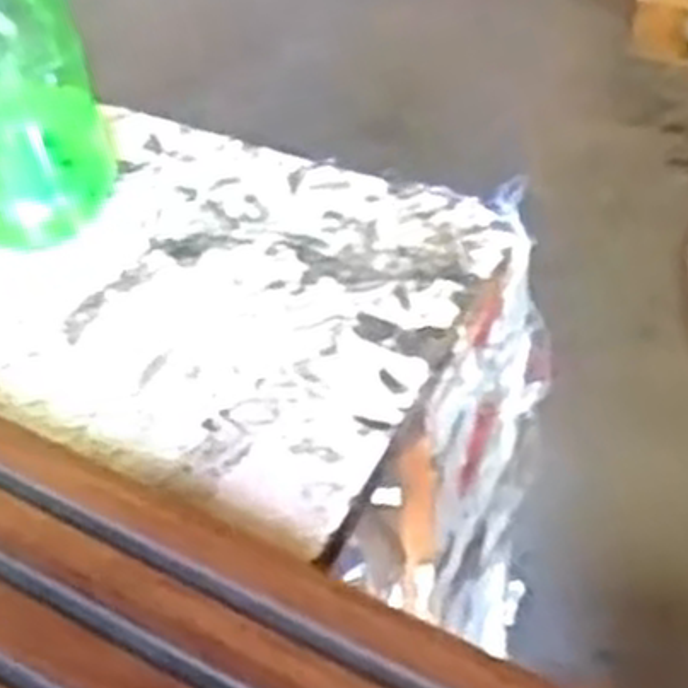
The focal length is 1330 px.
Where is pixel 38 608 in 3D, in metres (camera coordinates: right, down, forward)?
(-0.108, 0.093, 0.463)

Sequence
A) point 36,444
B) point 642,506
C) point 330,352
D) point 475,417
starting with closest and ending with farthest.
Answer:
point 36,444, point 330,352, point 475,417, point 642,506

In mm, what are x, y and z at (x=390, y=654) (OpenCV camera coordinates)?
(15, 104, 450)

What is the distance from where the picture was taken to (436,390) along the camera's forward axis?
0.57 m

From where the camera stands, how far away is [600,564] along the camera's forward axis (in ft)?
4.85

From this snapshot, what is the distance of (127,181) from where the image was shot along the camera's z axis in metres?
0.65

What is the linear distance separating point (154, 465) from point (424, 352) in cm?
12.6

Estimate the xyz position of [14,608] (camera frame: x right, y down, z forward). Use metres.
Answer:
(-0.116, 0.093, 0.463)

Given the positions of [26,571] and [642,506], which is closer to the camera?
[26,571]

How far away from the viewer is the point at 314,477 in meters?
0.52

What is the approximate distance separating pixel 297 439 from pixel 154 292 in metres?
0.11

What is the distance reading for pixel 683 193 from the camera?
1.99 meters

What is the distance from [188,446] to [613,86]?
171.8 centimetres

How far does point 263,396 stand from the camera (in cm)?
55.3

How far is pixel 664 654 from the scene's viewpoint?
1412 mm

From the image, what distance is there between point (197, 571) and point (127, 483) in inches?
1.96

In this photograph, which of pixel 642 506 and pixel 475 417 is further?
pixel 642 506

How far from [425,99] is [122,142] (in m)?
1.40

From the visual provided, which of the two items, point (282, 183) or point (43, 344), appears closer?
point (43, 344)

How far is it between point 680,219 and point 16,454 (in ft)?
5.19

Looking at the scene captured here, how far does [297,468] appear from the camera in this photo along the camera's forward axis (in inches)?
20.73

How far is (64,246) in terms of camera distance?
61.8 cm

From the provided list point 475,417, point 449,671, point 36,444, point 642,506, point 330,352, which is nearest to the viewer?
point 449,671
